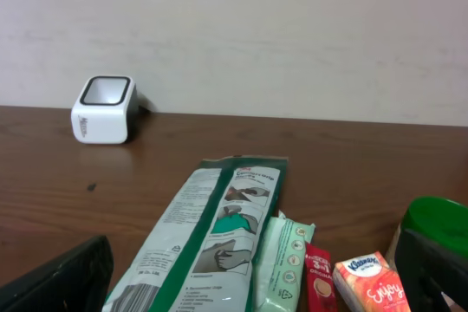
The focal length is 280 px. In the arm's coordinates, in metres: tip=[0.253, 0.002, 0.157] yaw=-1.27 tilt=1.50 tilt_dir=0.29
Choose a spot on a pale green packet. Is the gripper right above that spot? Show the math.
Pale green packet: pixel (277, 274)
Where the gripper would land: below the picture
Gap right in the picture ≈ 0.032 m
Gap up in the picture ≈ 0.107 m
Picture right, in the arm's axes = (cos(yaw), sin(yaw)) = (cos(-1.27), sin(-1.27)) = (0.296, -0.955)
Picture up, in the arm's axes = (-sin(yaw), cos(yaw)) = (0.955, 0.296)
Move = gap right · picture right + gap up · picture up = 0.032 · (0.296, -0.955) + 0.107 · (0.955, 0.296) = (0.112, 0.001) m
Target = tip + move = (0.253, 0.002) + (0.112, 0.001) = (0.365, 0.003) m
Distance to move = √(0.112² + 0.001²) = 0.112 m
Lined up (within 0.02 m)? 0.112 ≥ 0.02, so no
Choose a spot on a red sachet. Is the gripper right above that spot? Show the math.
Red sachet: pixel (317, 256)
Where the gripper would land: below the picture
Gap right in the picture ≈ 0.077 m
Gap up in the picture ≈ 0.136 m
Picture right, in the arm's axes = (cos(yaw), sin(yaw)) = (cos(-1.27), sin(-1.27)) = (0.296, -0.955)
Picture up, in the arm's axes = (-sin(yaw), cos(yaw)) = (0.955, 0.296)
Move = gap right · picture right + gap up · picture up = 0.077 · (0.296, -0.955) + 0.136 · (0.955, 0.296) = (0.153, -0.033) m
Target = tip + move = (0.253, 0.002) + (0.153, -0.033) = (0.406, -0.031) m
Distance to move = √(0.153² + (-0.033)²) = 0.157 m
Lined up (within 0.02 m)? 0.157 ≥ 0.02, so no
